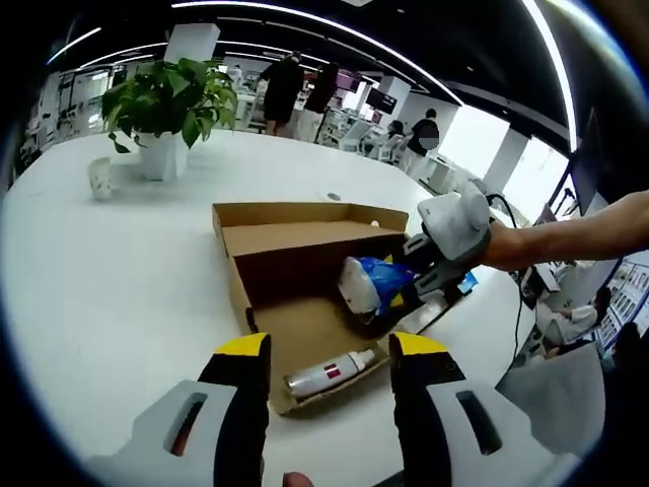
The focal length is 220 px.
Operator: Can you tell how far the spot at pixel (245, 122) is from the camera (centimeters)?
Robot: 260.5 cm
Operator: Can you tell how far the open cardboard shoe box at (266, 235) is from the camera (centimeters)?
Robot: 29.2 cm
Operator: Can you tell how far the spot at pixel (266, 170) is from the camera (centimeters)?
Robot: 59.5 cm
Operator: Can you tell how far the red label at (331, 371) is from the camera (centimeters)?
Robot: 19.8 cm
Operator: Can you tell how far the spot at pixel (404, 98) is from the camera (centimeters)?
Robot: 552.5 cm
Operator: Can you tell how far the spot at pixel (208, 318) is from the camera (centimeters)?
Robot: 22.3 cm
